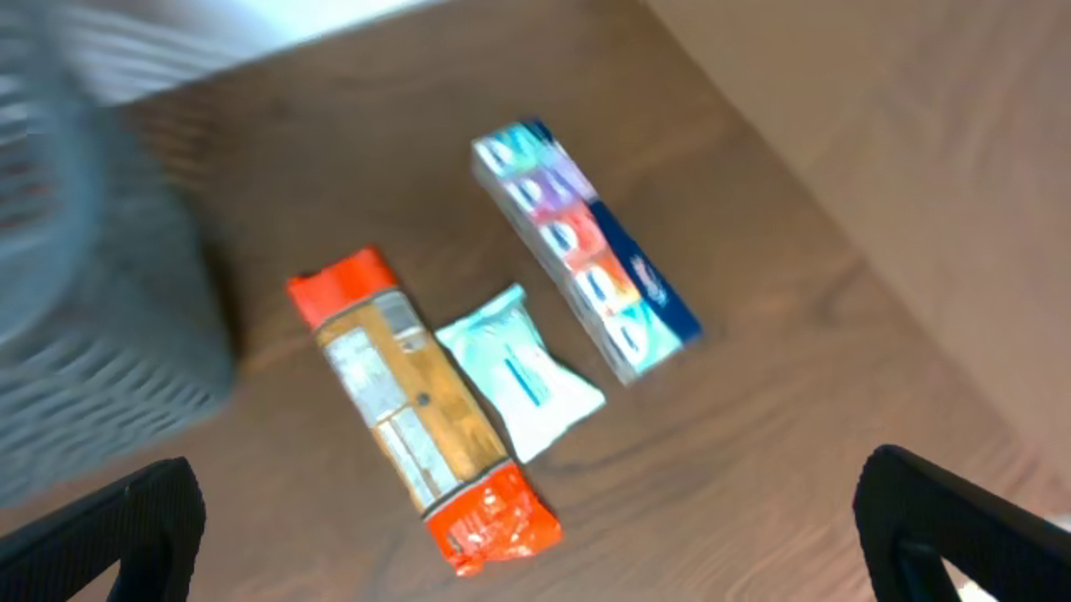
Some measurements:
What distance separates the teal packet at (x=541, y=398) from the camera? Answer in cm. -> 45 centimetres.
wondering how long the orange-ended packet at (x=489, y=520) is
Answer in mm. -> It comes to about 288 millimetres.
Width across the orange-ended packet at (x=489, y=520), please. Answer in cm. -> My estimate is 8 centimetres.
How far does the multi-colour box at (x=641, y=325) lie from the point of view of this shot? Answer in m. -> Approximately 0.46 metres.
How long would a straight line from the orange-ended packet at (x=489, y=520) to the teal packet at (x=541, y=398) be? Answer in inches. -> Around 4 inches.
